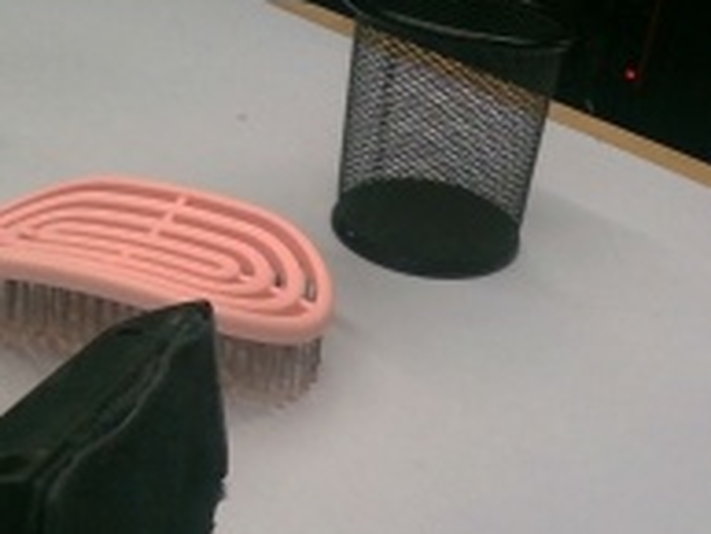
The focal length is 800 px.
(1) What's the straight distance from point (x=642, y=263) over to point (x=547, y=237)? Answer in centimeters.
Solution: 4.6 centimeters
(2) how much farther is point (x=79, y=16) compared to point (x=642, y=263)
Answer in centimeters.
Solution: 21.2 centimeters
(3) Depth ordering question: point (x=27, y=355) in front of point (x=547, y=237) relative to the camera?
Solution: Yes
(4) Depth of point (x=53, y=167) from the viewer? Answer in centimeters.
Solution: 36.8 centimeters
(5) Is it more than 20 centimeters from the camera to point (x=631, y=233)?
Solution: Yes
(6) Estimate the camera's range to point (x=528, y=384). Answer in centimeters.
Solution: 26.9 centimeters
